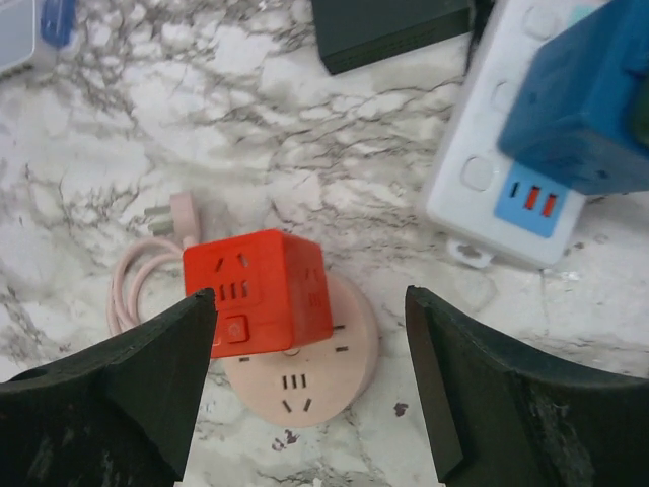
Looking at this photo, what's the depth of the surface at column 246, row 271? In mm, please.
The camera is 196 millimeters from the surface at column 246, row 271.
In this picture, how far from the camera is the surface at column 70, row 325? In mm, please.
I'd estimate 344 millimeters.
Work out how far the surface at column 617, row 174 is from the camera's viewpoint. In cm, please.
The surface at column 617, row 174 sits about 16.5 centimeters away.
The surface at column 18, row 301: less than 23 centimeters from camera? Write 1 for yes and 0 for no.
0
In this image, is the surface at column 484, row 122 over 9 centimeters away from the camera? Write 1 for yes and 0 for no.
1
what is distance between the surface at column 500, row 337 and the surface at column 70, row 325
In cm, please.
approx 36.8 centimeters
